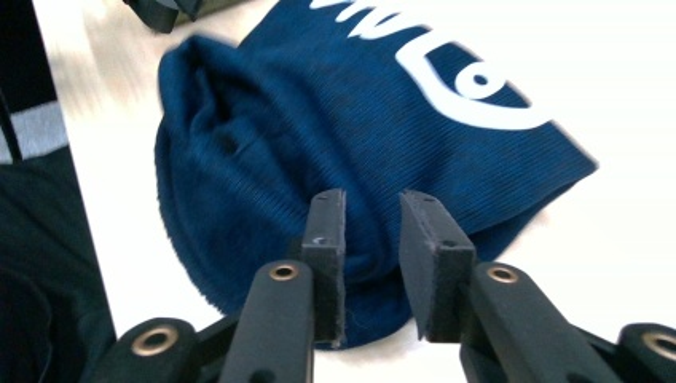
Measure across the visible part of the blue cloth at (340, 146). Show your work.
True span ≈ 17.3 cm
Edge pixels: (192, 278), (457, 44)
Apparent span = √((457 − 192)² + (278 − 44)²) = 354 px
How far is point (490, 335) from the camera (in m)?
0.06
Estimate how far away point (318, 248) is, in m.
0.07
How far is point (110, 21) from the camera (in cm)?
35.4
